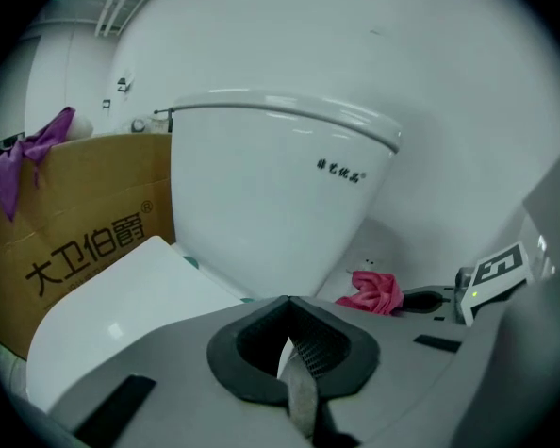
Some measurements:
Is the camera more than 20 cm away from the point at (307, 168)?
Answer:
No
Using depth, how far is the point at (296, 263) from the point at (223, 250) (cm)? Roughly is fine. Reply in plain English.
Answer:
The distance from the point at (296, 263) to the point at (223, 250) is 14 cm.
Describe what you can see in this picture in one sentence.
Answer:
A grey gripper is in front of a white toilet, with a printed cardboard box and a purple cloth on the left and a pinkish-red cloth on the right.
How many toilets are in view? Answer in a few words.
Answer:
One toilet.
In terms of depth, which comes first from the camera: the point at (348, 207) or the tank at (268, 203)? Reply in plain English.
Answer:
Of the point at (348, 207) and the tank at (268, 203), the shallower in depth is the point at (348, 207).
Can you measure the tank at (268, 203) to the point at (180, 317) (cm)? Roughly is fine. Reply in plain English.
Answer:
A straight line from the tank at (268, 203) to the point at (180, 317) would be 23 cm long.
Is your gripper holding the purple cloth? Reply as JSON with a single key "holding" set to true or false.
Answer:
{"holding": false}
